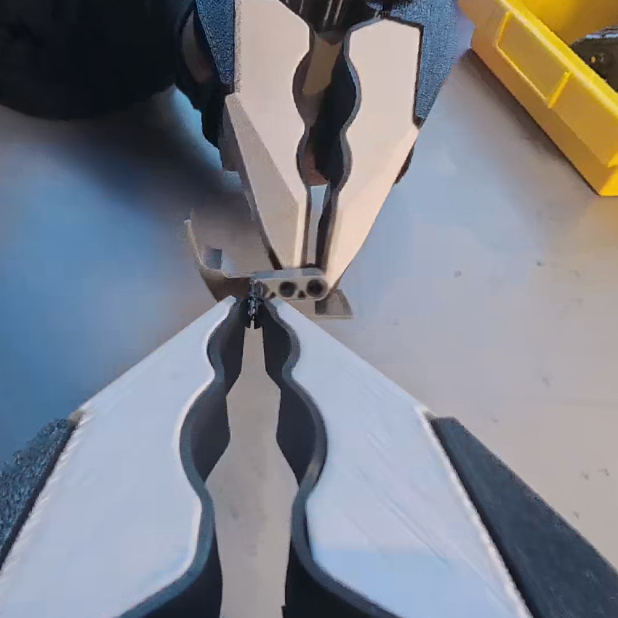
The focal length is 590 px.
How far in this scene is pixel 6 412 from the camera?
0.20m

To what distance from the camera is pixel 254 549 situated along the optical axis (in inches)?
7.50

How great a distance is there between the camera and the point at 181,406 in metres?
0.10

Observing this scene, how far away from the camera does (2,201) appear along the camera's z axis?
278 mm

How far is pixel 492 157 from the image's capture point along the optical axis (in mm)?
392

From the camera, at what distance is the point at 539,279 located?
1.047ft

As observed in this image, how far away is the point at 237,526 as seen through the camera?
0.20 meters

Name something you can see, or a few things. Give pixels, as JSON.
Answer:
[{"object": "beam", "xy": [293, 287]}, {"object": "tiny black pin", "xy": [254, 304]}]
